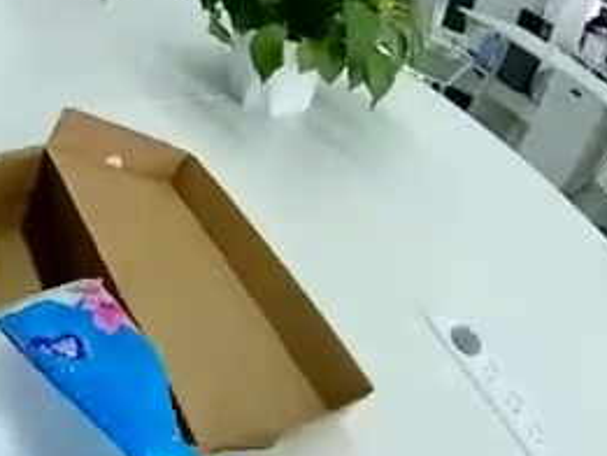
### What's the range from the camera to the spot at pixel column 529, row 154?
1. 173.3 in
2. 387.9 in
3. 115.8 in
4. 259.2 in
3

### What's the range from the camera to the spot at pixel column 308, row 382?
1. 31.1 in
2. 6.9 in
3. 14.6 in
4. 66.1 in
3

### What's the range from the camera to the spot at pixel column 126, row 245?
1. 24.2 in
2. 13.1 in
2

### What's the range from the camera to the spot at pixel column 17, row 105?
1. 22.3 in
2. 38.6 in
1

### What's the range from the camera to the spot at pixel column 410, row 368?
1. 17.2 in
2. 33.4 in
1

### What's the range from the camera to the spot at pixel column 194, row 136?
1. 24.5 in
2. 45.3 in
1

